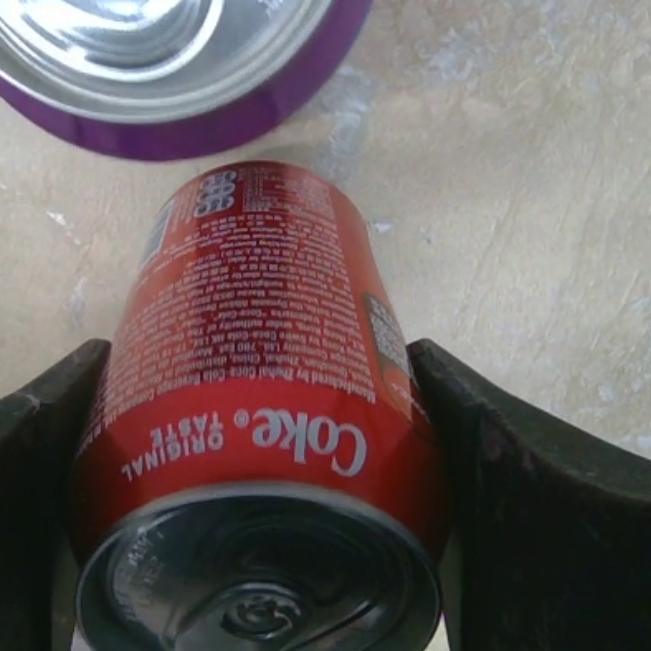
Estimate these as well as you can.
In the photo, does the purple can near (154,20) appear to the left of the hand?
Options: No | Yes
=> Yes
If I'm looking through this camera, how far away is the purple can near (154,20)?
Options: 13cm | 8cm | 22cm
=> 8cm
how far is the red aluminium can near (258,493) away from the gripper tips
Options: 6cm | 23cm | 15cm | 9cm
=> 6cm
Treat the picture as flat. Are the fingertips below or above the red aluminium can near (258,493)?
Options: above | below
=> above
